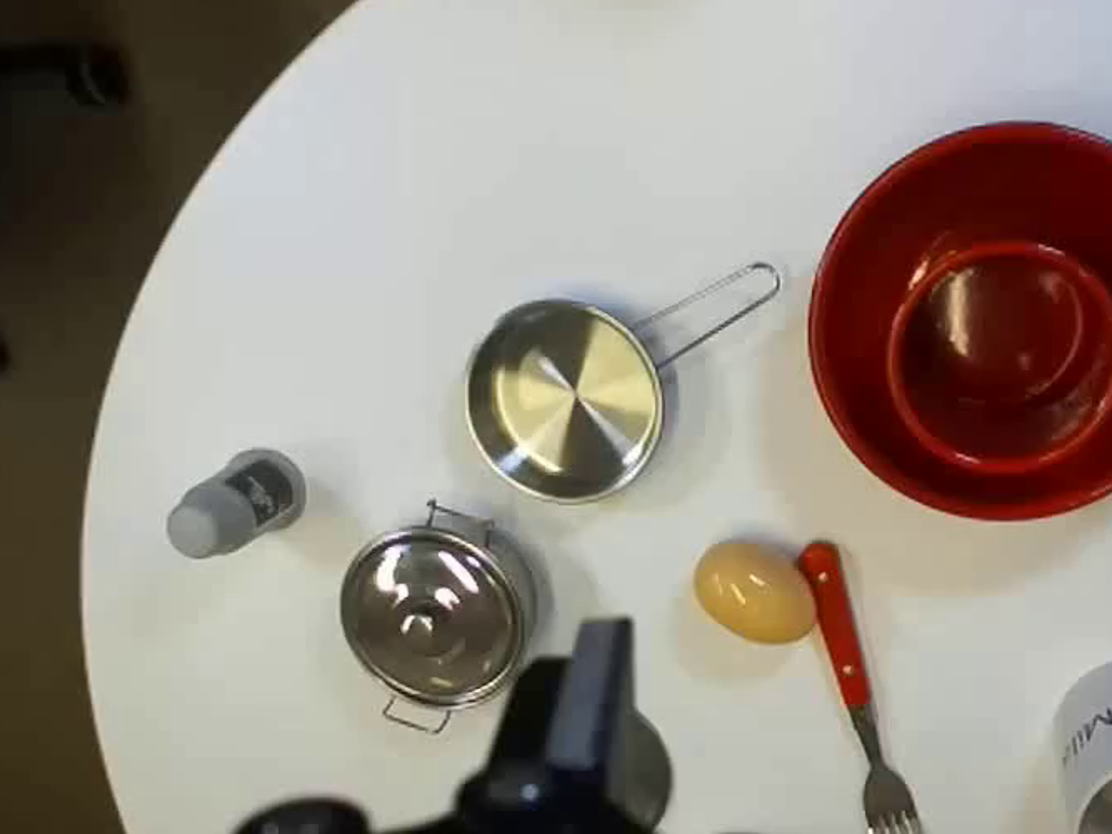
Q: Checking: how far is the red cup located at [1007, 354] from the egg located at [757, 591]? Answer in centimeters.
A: 15.7 cm
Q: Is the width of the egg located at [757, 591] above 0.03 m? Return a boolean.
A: true
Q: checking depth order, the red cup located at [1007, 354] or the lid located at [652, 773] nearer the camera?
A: the red cup
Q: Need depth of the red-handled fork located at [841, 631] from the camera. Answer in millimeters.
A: 597 mm
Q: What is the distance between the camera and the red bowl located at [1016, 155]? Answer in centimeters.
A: 49.7 cm
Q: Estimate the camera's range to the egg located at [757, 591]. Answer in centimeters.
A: 57.1 cm
